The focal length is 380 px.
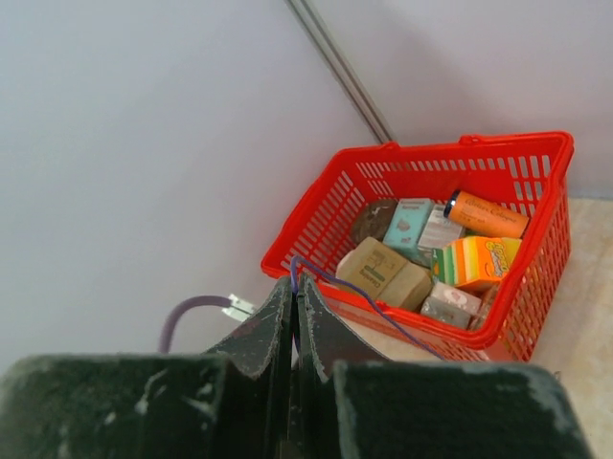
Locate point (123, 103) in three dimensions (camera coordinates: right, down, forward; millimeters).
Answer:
(-281, -198, 570)

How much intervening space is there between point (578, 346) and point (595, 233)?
20.5 centimetres

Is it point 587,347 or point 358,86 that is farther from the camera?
point 358,86

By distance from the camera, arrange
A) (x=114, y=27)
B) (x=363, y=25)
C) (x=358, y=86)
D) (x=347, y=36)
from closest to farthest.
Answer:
1. (x=114, y=27)
2. (x=363, y=25)
3. (x=347, y=36)
4. (x=358, y=86)

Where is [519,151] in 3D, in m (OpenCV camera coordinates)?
(0.309, -0.118, 0.540)

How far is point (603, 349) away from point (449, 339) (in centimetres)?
28.2

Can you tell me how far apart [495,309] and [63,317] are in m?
0.60

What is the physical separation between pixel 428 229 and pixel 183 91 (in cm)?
49.3

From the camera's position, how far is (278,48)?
0.71m

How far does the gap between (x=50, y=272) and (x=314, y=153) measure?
520 millimetres

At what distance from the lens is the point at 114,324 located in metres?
0.61

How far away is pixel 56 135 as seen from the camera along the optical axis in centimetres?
52.7

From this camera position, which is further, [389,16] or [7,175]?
[389,16]

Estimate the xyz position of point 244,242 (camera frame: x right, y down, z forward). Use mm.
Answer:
(-120, 19, 733)

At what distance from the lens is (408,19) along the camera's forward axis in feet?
2.02

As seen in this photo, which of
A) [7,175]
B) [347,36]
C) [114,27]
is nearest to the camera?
[7,175]

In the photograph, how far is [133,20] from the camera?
1.841ft

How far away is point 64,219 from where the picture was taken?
21.59 inches

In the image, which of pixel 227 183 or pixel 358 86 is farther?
pixel 358 86

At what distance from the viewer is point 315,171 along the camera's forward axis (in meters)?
0.81

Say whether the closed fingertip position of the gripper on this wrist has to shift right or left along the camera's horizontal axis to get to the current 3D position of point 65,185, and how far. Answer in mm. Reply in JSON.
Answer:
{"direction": "left", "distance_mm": 348}

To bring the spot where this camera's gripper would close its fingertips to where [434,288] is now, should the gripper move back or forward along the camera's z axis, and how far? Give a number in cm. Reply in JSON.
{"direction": "forward", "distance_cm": 44.2}

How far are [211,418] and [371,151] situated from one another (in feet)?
2.44

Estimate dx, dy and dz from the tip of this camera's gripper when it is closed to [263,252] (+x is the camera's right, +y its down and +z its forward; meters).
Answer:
(-0.082, 0.021, 0.613)

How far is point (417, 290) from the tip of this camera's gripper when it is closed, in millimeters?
487

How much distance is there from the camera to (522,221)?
606 millimetres

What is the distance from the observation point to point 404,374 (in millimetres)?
33
